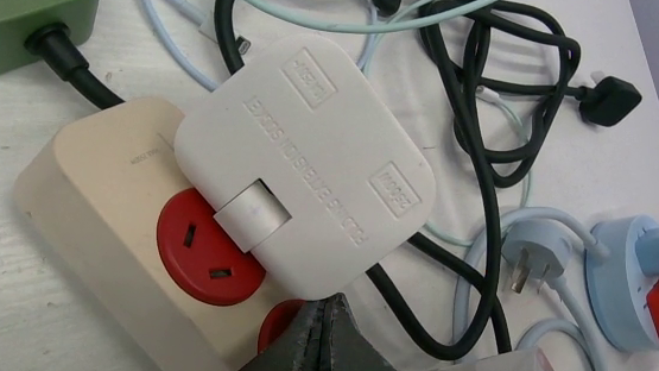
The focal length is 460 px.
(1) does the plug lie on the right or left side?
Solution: right
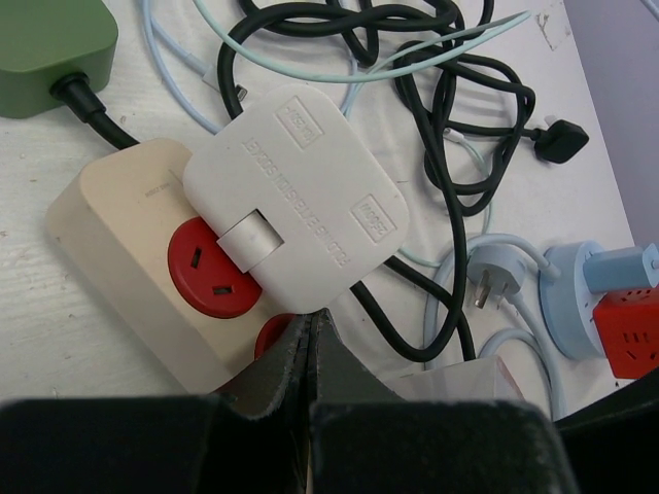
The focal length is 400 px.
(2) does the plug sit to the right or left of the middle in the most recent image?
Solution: right
